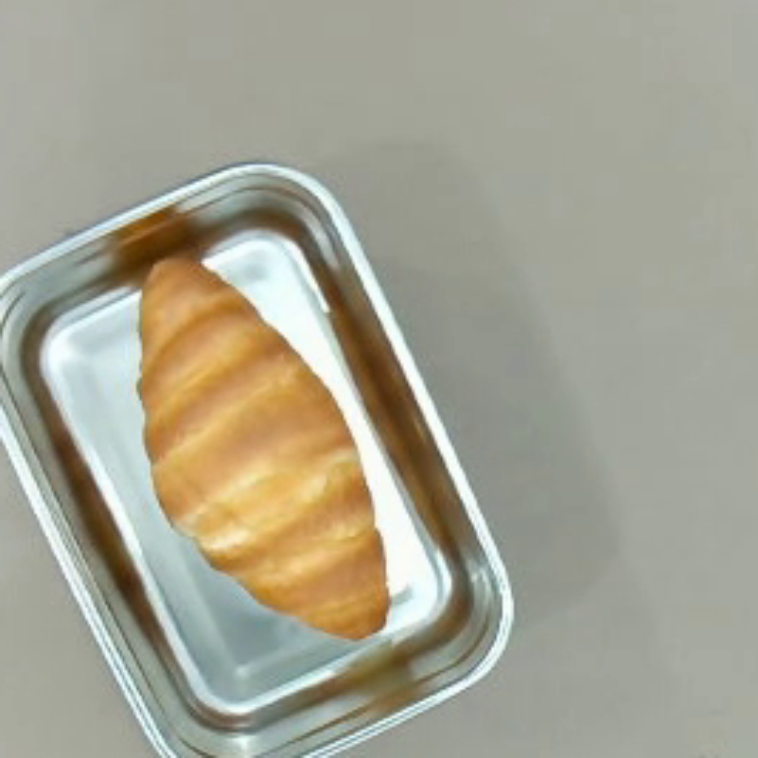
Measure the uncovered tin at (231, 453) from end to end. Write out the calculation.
True span ~ 20.3 cm
Edges: (123, 216), (362, 740)
Apparent span = sqrt((362 - 123)**2 + (740 - 216)**2) = 576 px
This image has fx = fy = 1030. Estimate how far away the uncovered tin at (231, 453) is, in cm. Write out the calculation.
Distance from the camera = focal length * true span / apparent span = 1030 * 20.3 / 576 = 36.3 cm
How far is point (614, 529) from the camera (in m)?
0.39
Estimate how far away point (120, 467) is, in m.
0.37
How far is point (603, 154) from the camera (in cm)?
37.5
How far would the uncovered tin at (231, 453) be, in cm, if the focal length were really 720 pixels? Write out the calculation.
Distance from the camera = focal length * true span / apparent span = 720 * 20.3 / 576 = 25.4 cm
